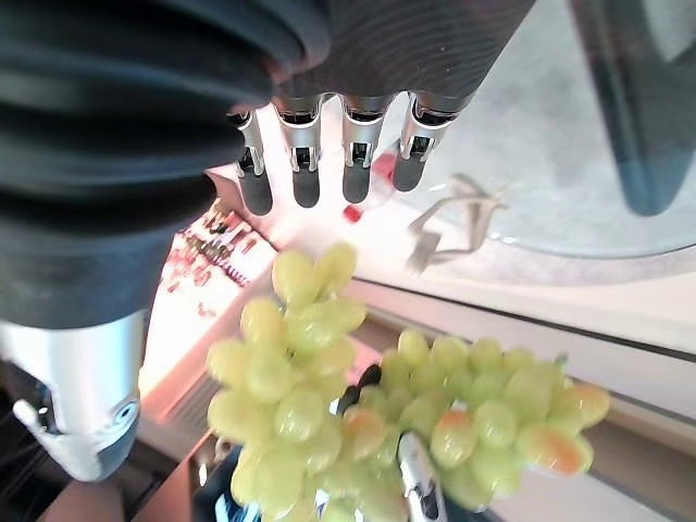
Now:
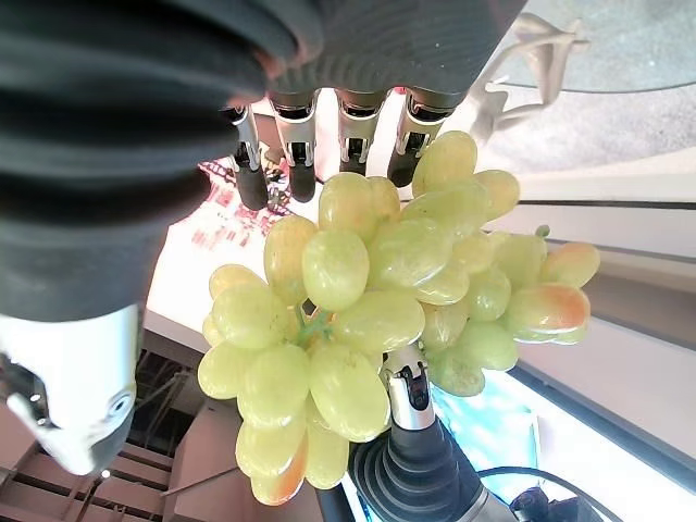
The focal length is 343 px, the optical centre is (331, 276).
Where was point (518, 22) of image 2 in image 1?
[455, 181]
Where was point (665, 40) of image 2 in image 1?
[568, 204]
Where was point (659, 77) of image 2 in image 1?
[561, 230]
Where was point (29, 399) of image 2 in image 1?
on the gripper
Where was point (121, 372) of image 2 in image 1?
on the gripper
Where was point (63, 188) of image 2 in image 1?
on the gripper
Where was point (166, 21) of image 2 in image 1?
on the gripper
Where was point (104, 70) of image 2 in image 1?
on the gripper
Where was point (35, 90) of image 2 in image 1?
on the gripper
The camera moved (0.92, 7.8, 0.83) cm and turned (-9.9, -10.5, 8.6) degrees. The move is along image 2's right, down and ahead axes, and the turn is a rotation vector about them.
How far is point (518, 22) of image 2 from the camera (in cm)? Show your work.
Same point in image 1: (455, 181)
Lens distortion: small
Without the rotation = (455, 181) rotated by (9.9, 10.5, -8.6) degrees = (521, 75)
Disparity in y = 75 − 22 = 53 px
Pixels from centre = 75 − 276 = -201 px
Depth = (focal length × move down − pixels from centre × move ahead) / disparity = (343 × 7.8 − (-201) × 0.83) / 53 = (2675.4 − (-166.83)) / 53 = 2842.23 / 53 = 53.6 cm
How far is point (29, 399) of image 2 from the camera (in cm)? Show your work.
Same point in image 1: it moves with the camera, so can't triangulate
Estimated depth ≈ 8.0 cm
